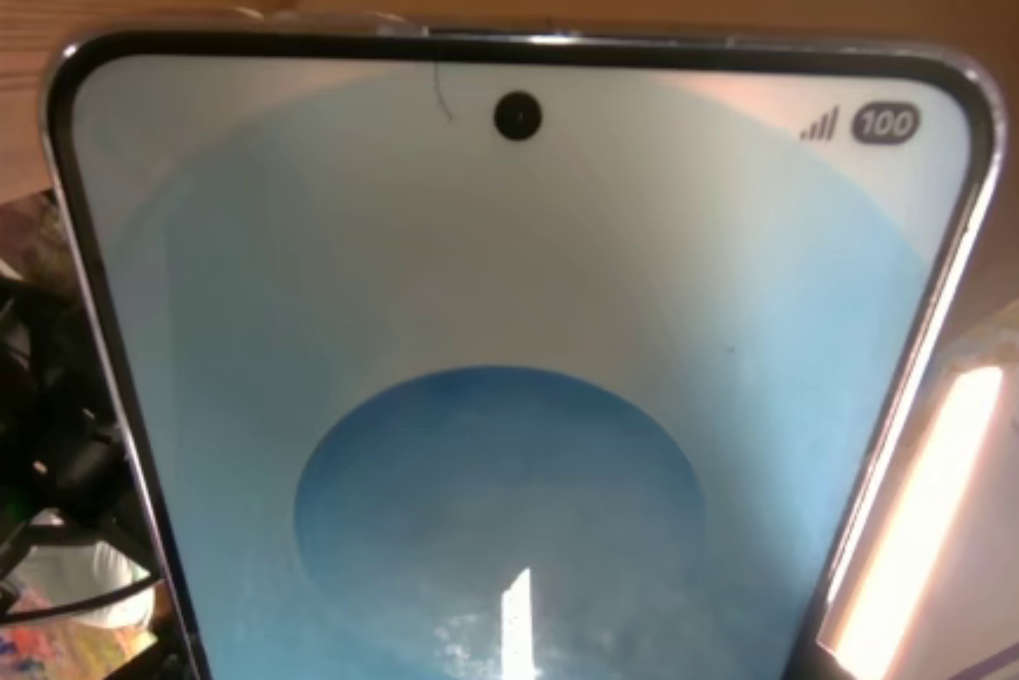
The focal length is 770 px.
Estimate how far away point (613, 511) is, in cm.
7.2
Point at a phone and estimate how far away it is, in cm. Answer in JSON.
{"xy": [518, 281], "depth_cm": 6.1}
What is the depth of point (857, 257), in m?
0.061
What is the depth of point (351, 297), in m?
0.062
